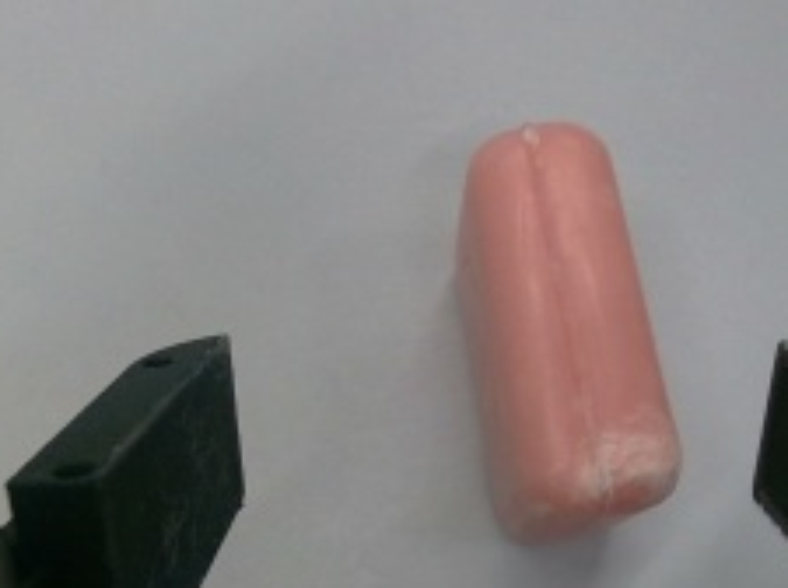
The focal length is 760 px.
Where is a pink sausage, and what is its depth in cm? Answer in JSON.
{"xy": [569, 327], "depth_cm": 13.6}
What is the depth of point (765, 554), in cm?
18.1
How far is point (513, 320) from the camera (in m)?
0.14
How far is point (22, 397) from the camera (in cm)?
18.4
